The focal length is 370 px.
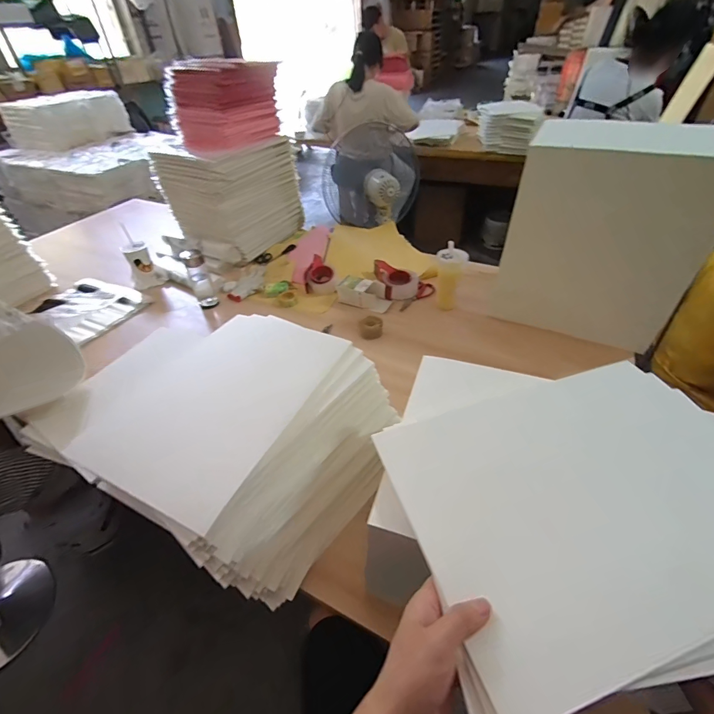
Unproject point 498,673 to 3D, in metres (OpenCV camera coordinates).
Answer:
(0.116, 0.259, 0.305)

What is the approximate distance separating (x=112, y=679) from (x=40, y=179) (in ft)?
8.078

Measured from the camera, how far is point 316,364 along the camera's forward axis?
2.592ft

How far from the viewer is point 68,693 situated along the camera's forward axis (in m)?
1.195

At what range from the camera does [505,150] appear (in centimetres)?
236.9

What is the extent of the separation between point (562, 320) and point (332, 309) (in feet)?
2.385

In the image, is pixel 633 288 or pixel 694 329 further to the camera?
pixel 694 329

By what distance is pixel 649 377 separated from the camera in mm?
554

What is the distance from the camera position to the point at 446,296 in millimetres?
1159

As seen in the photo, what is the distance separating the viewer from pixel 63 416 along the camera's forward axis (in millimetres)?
813

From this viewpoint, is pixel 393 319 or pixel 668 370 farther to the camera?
pixel 668 370

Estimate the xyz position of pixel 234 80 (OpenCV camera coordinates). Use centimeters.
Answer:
(-37.6, -85.1, 114.8)

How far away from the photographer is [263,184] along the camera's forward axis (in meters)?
1.355

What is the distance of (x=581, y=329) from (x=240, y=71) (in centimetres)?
132.5

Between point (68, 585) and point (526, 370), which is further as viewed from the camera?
point (68, 585)

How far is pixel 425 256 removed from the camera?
1478 millimetres

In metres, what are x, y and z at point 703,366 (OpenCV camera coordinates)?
(1.372, 0.038, 1.481)

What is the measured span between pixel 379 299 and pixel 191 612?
1.262 meters

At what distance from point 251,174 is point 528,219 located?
35.83 inches

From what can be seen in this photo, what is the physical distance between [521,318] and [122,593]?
5.559 ft

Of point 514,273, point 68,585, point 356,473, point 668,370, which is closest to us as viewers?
point 356,473

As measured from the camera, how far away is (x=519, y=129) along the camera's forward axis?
88.07 inches

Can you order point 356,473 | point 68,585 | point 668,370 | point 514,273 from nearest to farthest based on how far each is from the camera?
point 356,473, point 514,273, point 68,585, point 668,370
